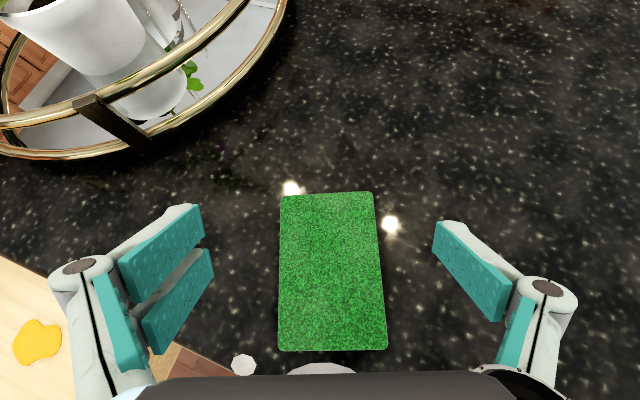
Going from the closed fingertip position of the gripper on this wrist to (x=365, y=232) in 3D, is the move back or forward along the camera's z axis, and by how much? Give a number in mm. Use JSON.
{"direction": "forward", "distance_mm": 118}

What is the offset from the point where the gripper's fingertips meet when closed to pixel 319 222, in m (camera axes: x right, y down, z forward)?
(-0.001, 0.003, 0.125)

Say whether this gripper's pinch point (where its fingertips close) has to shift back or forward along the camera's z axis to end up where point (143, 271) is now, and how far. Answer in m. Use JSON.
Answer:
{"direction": "back", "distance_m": 0.047}

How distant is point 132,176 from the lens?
0.300m

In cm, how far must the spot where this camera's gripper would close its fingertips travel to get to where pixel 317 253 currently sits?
11.9

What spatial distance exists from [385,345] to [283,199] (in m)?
0.169

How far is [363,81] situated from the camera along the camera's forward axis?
31.9cm

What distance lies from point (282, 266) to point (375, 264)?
0.300ft

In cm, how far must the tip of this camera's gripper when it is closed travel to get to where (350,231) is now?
12.4

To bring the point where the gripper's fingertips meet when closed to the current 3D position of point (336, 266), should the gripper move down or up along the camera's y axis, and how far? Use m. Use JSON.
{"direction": "down", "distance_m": 0.045}

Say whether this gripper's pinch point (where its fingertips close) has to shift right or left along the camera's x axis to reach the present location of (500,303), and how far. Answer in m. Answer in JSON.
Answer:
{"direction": "right", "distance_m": 0.063}

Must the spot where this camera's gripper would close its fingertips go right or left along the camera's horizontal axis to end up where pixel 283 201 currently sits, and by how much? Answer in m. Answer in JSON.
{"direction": "left", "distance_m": 0.040}

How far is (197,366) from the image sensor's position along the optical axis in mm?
1046

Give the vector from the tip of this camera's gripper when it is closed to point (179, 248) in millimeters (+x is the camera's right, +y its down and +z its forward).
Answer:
(-61, 0, -25)

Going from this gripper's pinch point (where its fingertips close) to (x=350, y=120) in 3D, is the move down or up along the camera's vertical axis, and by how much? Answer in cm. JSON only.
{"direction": "up", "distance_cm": 11.9}

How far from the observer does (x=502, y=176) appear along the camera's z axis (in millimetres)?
266

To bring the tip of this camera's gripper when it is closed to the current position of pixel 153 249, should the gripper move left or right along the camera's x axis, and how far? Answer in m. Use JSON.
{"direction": "left", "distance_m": 0.061}

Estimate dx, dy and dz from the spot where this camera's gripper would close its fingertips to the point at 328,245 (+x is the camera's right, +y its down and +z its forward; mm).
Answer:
(8, 25, 116)

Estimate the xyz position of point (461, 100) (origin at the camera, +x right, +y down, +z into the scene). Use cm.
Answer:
(17.3, -12.1, 29.9)

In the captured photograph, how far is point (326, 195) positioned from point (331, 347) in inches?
5.67
